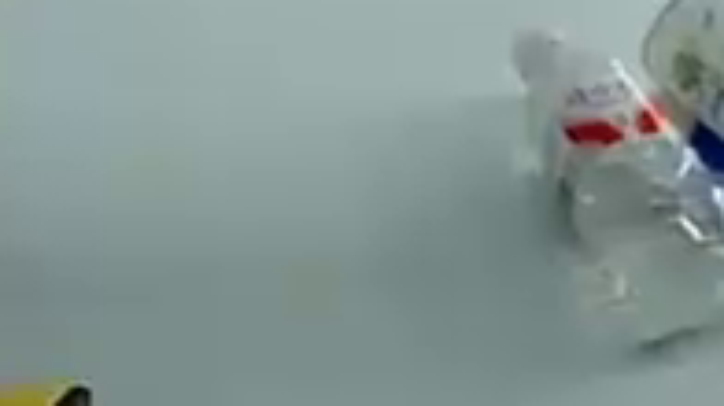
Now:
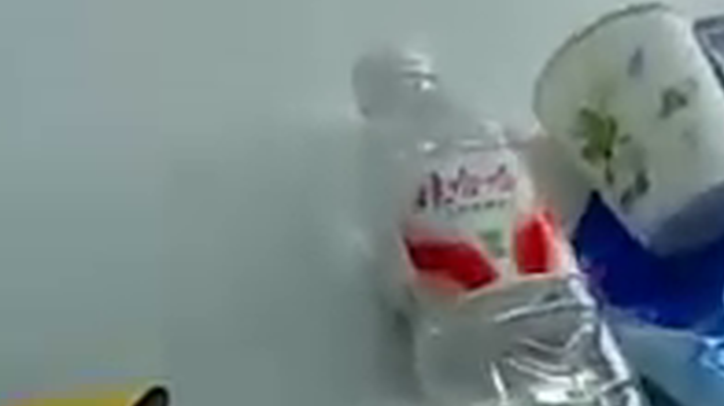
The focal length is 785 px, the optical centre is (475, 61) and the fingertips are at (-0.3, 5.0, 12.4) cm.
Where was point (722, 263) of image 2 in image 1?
out of view
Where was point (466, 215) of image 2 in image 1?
[601, 107]
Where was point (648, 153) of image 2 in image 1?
[723, 74]
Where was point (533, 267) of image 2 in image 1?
[649, 132]
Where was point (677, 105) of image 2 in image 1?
out of view
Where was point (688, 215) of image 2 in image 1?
out of view
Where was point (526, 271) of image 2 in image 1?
[644, 133]
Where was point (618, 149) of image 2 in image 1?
[704, 75]
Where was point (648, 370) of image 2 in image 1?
out of view
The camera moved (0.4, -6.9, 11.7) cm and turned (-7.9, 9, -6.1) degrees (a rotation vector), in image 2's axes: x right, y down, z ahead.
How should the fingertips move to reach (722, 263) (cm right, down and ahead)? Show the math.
In image 1: out of view, so can't triangulate
Depth by eye ≈ 26.8 cm
Right of the camera ≈ 8.9 cm
Down from the camera ≈ 7.3 cm
From the fingertips = (right, down, depth) - fingertips = (8.9, 7.3, 26.8) - (-0.3, 5.0, 12.4) = (9.2, 2.3, 14.4) cm
Would the fingertips close on that exact spot? no
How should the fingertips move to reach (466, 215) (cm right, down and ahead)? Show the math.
In image 1: (601, 107)
Lens distortion: small
Without the rotation = (601, 107) rotated by (7.9, -9, 6.1) degrees = (477, 5)
Parallax in y = 5 - 215 = -210 px
Pixels from centre = 5 - 61 = -56 px
Depth = (focal length × move down - pixels from centre × move ahead) / parallax = (785 × (-6.9) - (-56) × 11.7) / (-210) = (-5416.5 - (-655.2)) / (-210) = -4761.3 / (-210) = 22.7 cm
Right of the camera = (x - centre x) × depth / focal length = (466 - 475) × 22.7 / 785 = -0.3 cm
Down from the camera = (y - centre y) × depth / focal length = (215 - 61) × 22.7 / 785 = 4.5 cm
From the fingertips = (right, down, depth) - fingertips = (-0.3, 4.5, 22.7) - (-0.3, 5.0, 12.4) = (0.0, -0.5, 10.3) cm
Would the fingertips close on that exact spot? no
